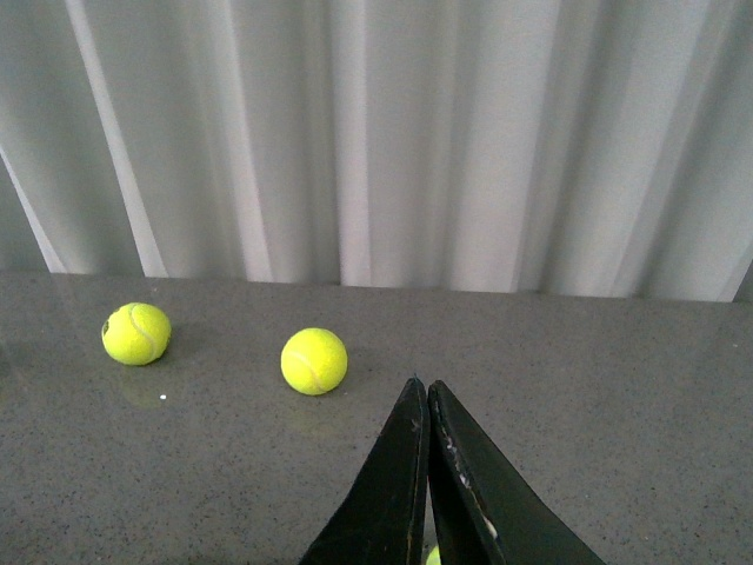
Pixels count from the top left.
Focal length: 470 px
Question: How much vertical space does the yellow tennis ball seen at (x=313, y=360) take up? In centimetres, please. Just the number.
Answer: 6.3

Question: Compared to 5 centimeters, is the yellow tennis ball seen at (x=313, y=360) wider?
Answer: Yep

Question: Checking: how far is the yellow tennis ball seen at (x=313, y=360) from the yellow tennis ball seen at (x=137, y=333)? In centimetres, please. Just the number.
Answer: 20.0

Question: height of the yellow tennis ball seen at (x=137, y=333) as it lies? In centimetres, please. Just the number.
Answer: 6.4

